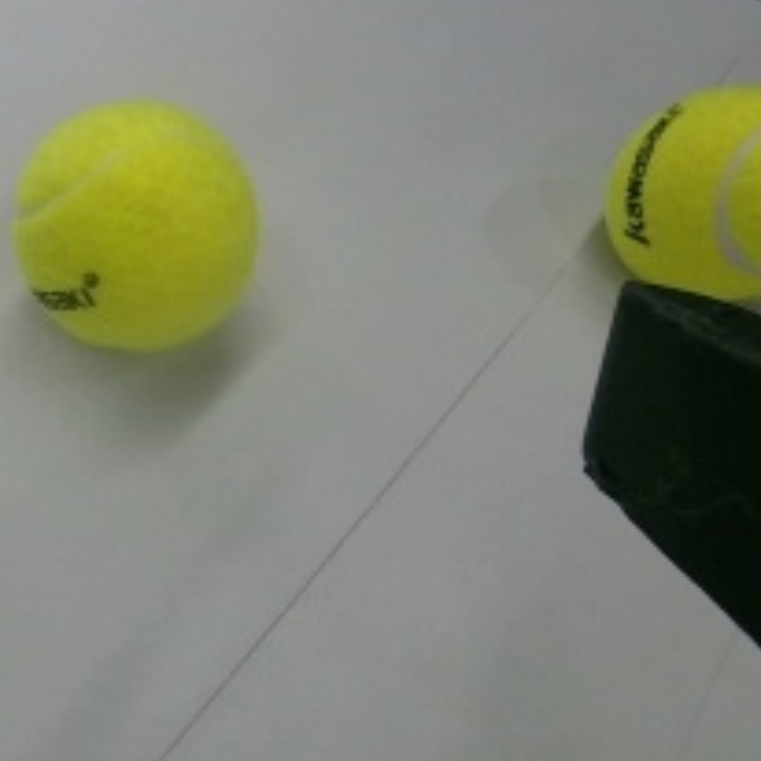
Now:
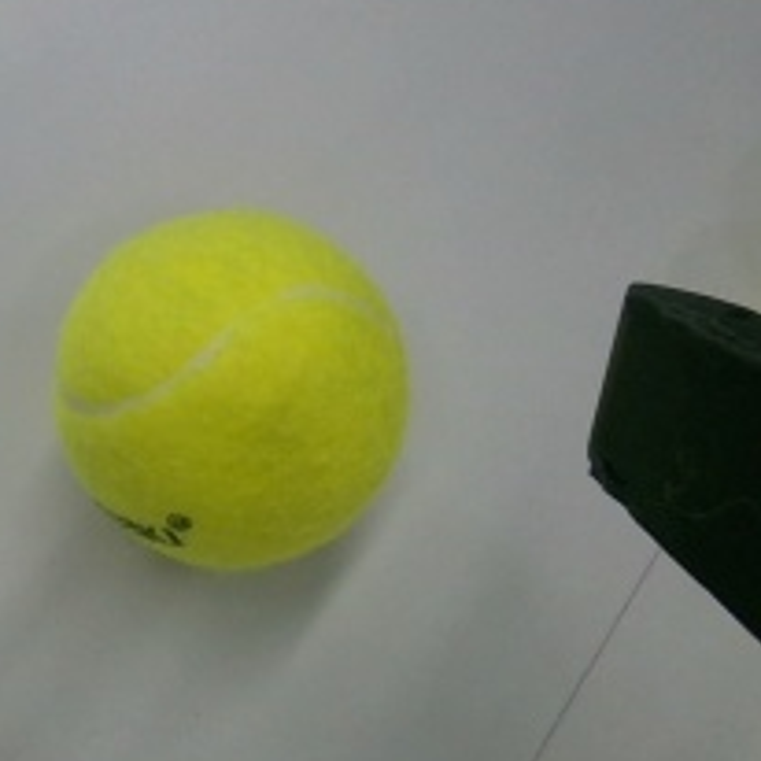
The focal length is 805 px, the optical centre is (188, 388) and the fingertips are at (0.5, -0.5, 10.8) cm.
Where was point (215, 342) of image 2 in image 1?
[114, 152]
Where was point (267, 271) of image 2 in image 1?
[151, 117]
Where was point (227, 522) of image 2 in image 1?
[122, 275]
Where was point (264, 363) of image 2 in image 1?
[145, 164]
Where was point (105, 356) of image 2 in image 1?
[46, 171]
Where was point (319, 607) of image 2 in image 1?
[208, 408]
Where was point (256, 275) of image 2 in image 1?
[144, 119]
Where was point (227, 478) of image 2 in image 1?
[121, 237]
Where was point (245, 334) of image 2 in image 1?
[133, 147]
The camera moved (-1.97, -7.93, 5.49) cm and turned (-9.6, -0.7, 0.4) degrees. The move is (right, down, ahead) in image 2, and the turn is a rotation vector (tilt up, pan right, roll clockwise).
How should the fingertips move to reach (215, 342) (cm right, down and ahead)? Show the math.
Match in image 1: (114, 152)
Lens distortion: small
Corrected for the turn = (114, 152) rotated by (9.6, 0.7, -0.4) degrees = (117, -3)
Shift in y = -3 - 342 = -345 px
Pixels from centre = -3 - 388 = -391 px
Depth = (focal length × move down - pixels from centre × move ahead) / shift = (805 × (-7.93) - (-391) × 5.49) / (-345) = (-6383.65 - (-2146.59)) / (-345) = -4237.06 / (-345) = 12.3 cm
Right of the camera = (x - centre x) × depth / focal length = (215 - 188) × 12.3 / 805 = 0.4 cm
Down from the camera = (y - centre y) × depth / focal length = (342 - 388) × 12.3 / 805 = -0.7 cm
Offset = (right, down, depth) - fingertips = (0.4, -0.7, 12.3) - (0.5, -0.5, 10.8) = (-0.1, -0.2, 1.5) cm
Would the fingertips close on that exact spot? no
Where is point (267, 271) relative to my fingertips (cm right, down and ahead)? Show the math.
Match in image 1: (151, 117)
Lens distortion: small
Corrected for the turn = (151, 117) rotated by (9.6, 0.7, -0.4) degrees = (156, -43)
Shift in y = -43 - 271 = -314 px
Pixels from centre = -43 - 388 = -431 px
Depth = (focal length × move down - pixels from centre × move ahead) / shift = (805 × (-7.93) - (-431) × 5.49) / (-314) = (-6383.65 - (-2366.19)) / (-314) = -4017.46 / (-314) = 12.8 cm
Right of the camera = (x - centre x) × depth / focal length = (267 - 188) × 12.8 / 805 = 1.3 cm
Down from the camera = (y - centre y) × depth / focal length = (271 - 388) × 12.8 / 805 = -1.9 cm
Offset = (right, down, depth) - fingertips = (1.3, -1.9, 12.8) - (0.5, -0.5, 10.8) = (0.8, -1.4, 2.0) cm
Would the fingertips close on that exact spot? no
